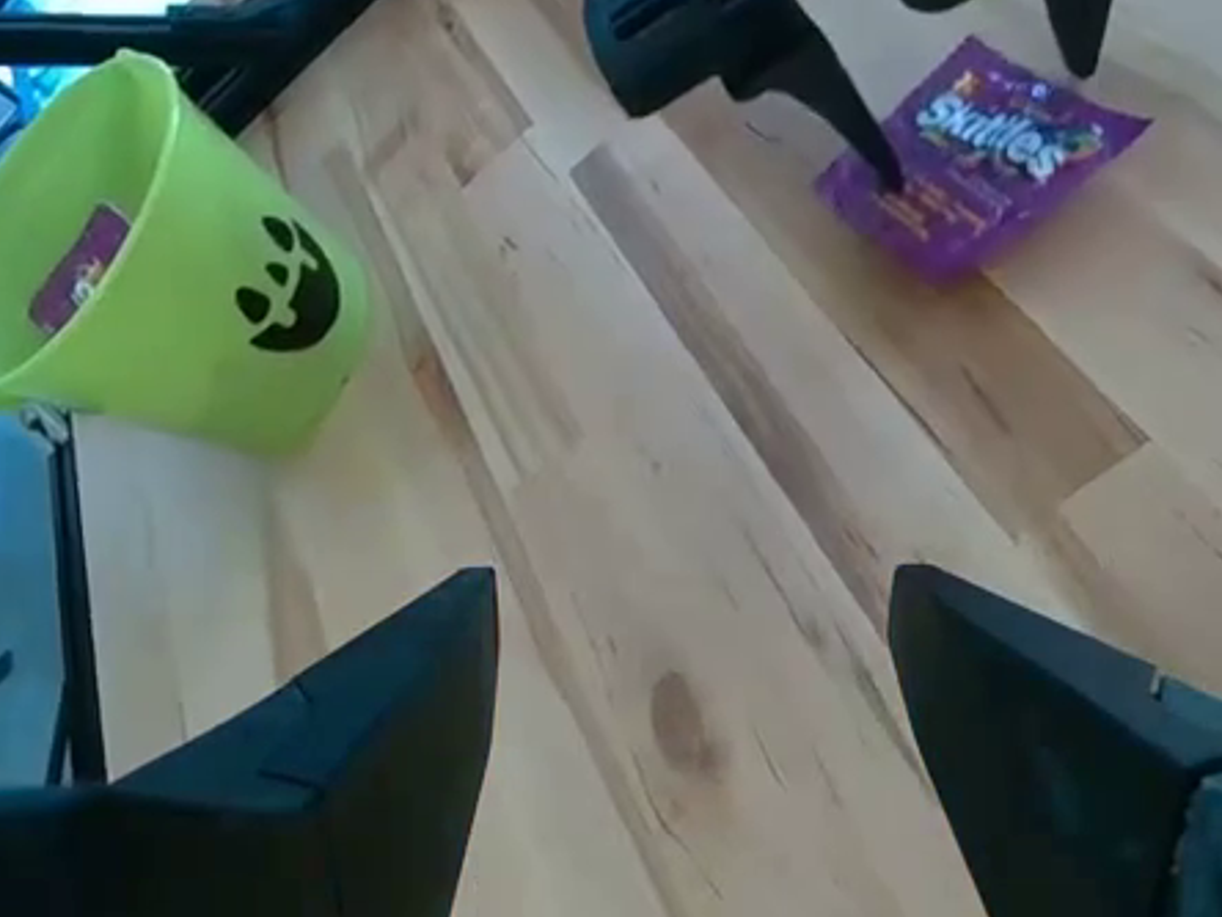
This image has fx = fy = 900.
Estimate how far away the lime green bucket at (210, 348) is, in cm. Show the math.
Real size ≈ 11.8 cm
Edges: (51, 400), (270, 180)
Size in the image = √((270 - 51)² + (400 - 180)²) = 310 px
Distance from the camera = focal length · real size / size in the image = 900 · 11.8 / 310 = 34.3 cm
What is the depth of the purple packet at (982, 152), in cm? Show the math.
Real size ≈ 6.9 cm
Edges: (882, 243), (1055, 86)
Size in the image = √((1055 - 882)² + (243 - 86)²) = 234 px
Distance from the camera = focal length · real size / size in the image = 900 · 6.9 / 234 = 26.5 cm
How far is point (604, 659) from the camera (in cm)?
28.8
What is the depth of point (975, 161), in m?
0.278
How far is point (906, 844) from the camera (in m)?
0.227
